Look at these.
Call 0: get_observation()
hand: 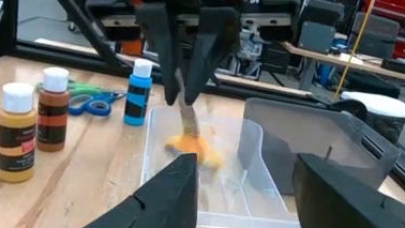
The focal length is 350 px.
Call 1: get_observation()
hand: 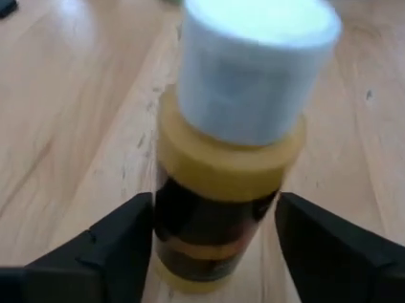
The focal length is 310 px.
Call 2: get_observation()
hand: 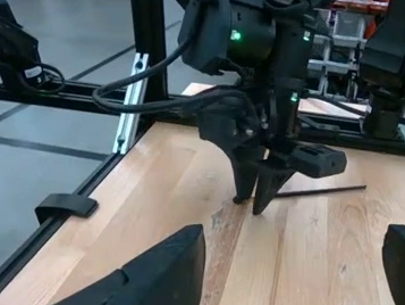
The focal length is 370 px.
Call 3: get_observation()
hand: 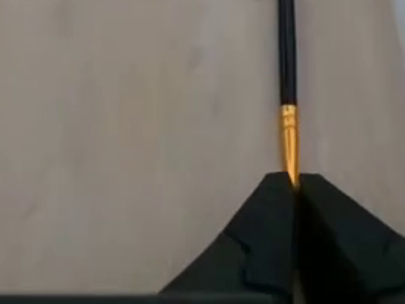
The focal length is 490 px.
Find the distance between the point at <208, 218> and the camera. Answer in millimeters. roughly 94 mm
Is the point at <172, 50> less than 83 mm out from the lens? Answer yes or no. no
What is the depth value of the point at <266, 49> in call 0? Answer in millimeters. roughly 2438 mm
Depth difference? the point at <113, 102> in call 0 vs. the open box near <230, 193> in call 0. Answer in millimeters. roughly 181 mm
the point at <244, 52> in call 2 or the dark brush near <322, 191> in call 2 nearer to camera the point at <244, 52> in call 2
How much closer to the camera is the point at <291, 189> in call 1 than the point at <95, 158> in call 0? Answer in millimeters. 279 mm
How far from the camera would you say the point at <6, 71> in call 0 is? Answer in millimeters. roughly 636 mm
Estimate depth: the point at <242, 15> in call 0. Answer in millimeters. roughly 293 mm
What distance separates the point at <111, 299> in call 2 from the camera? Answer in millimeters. roughly 64 mm
